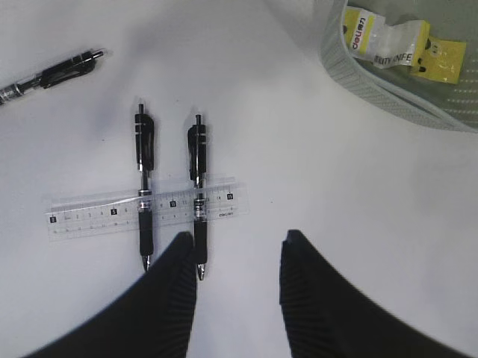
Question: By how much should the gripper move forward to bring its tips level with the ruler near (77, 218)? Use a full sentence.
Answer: The forward offset of the ruler near (77, 218) from the gripper's fingertips along the approach axis is 175 mm.

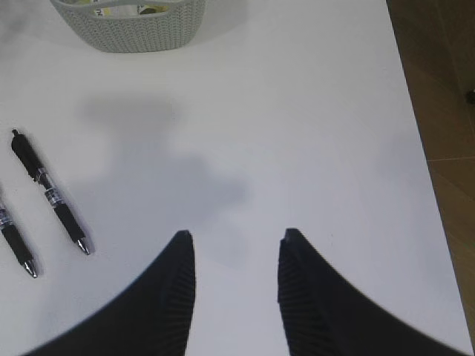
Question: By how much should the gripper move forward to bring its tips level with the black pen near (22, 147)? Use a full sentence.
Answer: The forward offset of the black pen near (22, 147) from the gripper's fingertips along the approach axis is 238 mm.

